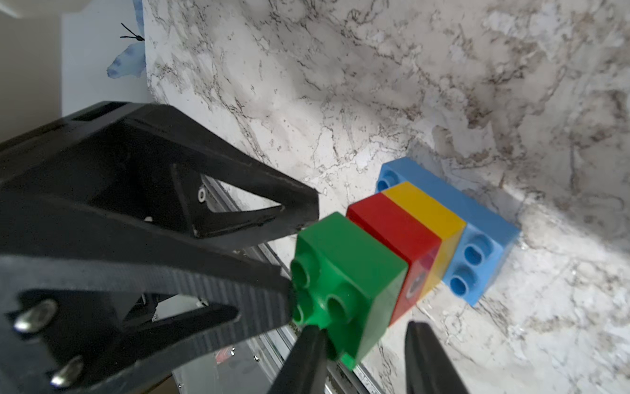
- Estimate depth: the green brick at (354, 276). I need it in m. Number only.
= 0.095
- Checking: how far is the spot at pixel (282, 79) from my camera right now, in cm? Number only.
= 23.2
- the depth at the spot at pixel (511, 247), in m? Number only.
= 0.123
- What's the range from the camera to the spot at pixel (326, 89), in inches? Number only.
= 7.7
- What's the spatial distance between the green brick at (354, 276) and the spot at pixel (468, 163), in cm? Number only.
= 7.8
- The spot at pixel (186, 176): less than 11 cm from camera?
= No
